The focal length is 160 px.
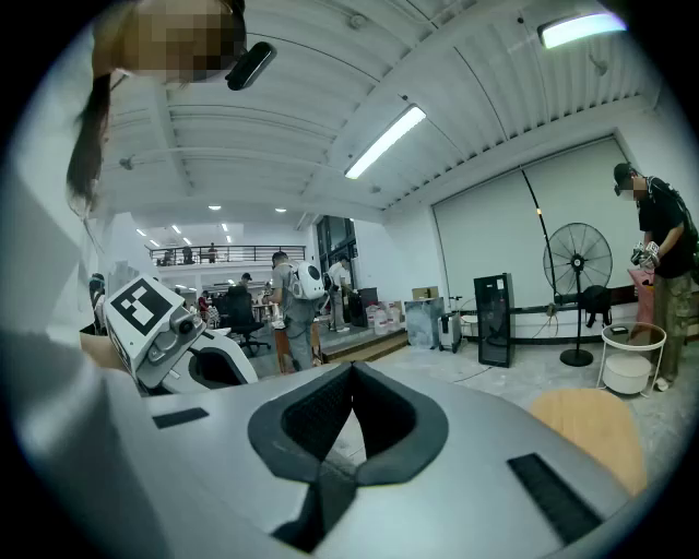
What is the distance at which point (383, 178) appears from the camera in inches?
102.48

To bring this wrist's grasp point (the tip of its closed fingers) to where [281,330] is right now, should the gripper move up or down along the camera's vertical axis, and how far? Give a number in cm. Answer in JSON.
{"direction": "down", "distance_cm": 59.0}

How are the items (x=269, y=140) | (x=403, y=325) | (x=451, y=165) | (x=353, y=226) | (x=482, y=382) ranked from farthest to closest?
(x=353, y=226) → (x=403, y=325) → (x=451, y=165) → (x=269, y=140) → (x=482, y=382)

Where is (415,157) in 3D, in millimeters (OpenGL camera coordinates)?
(969, 1919, -2109)

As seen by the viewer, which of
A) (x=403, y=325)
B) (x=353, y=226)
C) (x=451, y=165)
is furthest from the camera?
(x=353, y=226)

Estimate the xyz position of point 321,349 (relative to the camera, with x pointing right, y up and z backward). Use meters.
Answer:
(-0.527, -1.155, -2.616)

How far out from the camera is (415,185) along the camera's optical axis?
285.4cm

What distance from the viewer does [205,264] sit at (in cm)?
523.9

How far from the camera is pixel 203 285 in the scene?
5.25 metres

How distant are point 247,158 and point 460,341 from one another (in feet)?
13.76

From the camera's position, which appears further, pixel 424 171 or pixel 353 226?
pixel 353 226

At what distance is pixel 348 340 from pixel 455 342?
1.83 metres

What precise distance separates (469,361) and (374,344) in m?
1.58

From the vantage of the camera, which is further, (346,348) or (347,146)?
(346,348)

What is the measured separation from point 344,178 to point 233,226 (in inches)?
227.74

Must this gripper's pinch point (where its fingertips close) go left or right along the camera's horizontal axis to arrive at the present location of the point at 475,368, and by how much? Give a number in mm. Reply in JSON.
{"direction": "right", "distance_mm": 1482}

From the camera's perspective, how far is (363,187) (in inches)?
110.75

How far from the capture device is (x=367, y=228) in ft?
14.55

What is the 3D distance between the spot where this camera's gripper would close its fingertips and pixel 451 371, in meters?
2.23

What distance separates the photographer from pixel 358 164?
69.16 inches

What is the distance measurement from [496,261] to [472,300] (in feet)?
2.60

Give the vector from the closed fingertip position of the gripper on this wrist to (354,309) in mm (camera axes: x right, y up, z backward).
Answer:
(40, -635, -3833)

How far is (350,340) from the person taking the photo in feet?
9.73

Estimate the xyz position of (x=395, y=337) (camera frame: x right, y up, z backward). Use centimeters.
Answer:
(83.9, -111.2, -306.9)

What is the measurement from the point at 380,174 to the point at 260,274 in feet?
19.25

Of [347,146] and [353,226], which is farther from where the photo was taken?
[353,226]

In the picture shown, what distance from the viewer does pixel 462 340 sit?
2.40 meters
